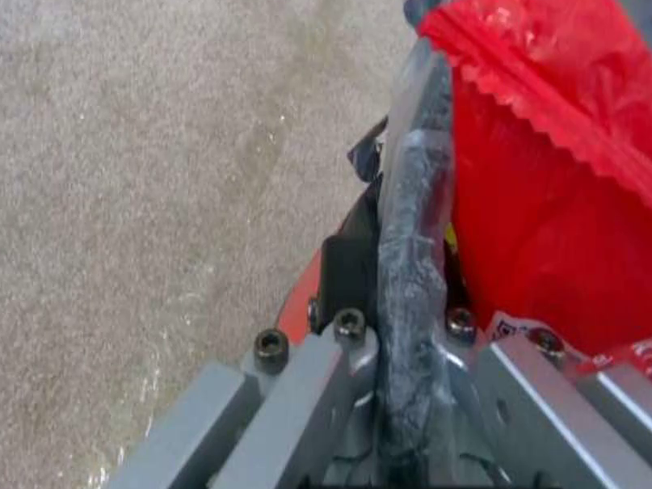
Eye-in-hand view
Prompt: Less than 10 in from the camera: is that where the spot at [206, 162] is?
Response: No

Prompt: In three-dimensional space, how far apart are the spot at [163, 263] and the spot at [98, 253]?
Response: 2.4 in

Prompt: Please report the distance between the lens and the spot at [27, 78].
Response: 17.5 in

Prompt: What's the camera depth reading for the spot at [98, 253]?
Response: 15.7 in

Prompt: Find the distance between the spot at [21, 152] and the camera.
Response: 16.2 in

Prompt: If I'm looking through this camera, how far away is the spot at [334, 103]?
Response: 22.6 in

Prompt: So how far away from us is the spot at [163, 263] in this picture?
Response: 16.3 in

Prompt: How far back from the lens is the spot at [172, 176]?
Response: 17.8 in

